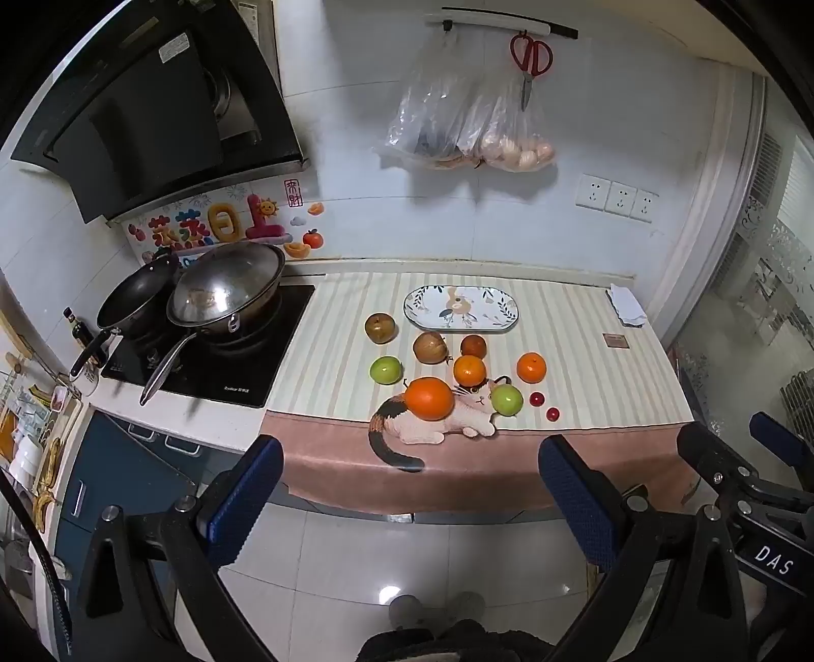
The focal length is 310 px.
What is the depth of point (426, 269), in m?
0.85
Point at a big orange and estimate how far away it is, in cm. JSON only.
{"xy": [532, 368], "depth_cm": 58.2}
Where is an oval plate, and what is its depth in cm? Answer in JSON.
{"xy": [431, 306], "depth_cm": 75.4}
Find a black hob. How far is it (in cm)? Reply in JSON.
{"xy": [235, 370], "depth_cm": 63.6}
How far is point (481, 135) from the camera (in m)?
0.49
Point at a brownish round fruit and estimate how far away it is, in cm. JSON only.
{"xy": [380, 327], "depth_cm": 65.3}
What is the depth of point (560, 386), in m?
0.59
